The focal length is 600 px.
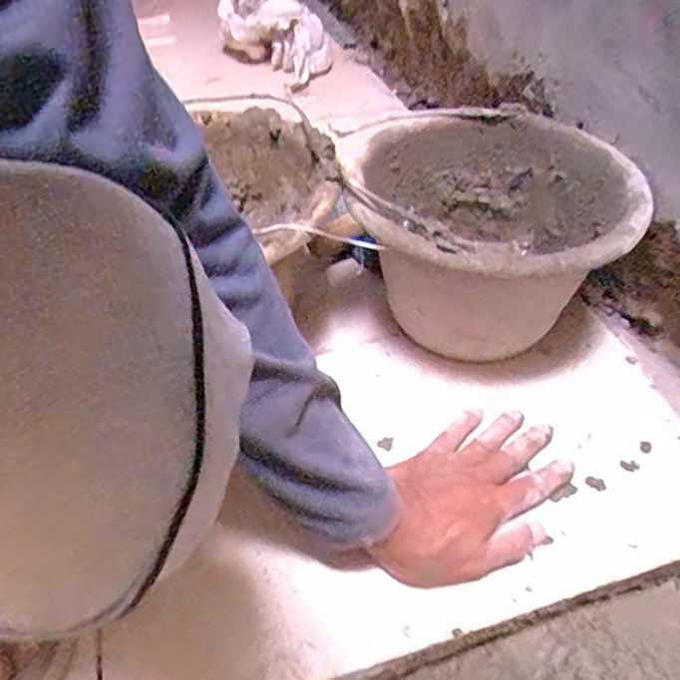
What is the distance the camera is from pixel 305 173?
570 millimetres

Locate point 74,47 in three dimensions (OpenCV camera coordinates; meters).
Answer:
(-0.094, -0.103, 0.210)

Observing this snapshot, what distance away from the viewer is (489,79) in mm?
762

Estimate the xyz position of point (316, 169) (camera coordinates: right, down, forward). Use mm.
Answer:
(-20, -149, 521)

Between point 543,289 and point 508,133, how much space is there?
21.0 centimetres

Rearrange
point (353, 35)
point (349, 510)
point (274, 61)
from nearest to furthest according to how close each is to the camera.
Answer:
point (349, 510) < point (274, 61) < point (353, 35)

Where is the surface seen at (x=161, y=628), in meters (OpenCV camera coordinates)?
(-0.122, 0.197, 0.407)

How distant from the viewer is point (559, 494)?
47.1 cm

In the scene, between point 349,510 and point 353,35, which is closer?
point 349,510

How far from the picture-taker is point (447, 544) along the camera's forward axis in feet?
1.338

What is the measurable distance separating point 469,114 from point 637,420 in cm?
33.2

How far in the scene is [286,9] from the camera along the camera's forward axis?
113.0 cm

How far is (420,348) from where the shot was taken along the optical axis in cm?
58.7

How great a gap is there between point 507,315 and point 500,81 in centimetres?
37.9

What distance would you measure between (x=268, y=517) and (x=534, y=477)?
0.206 m

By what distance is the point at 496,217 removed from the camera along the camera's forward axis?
0.648 m

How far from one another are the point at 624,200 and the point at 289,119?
31.2 centimetres

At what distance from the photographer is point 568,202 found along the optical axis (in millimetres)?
579

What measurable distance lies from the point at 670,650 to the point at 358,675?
23.8 centimetres

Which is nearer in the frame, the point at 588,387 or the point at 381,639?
the point at 381,639

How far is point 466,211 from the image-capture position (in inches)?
25.32

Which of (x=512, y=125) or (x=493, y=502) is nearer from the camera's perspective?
(x=493, y=502)

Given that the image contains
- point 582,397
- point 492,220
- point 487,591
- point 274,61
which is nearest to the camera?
point 487,591
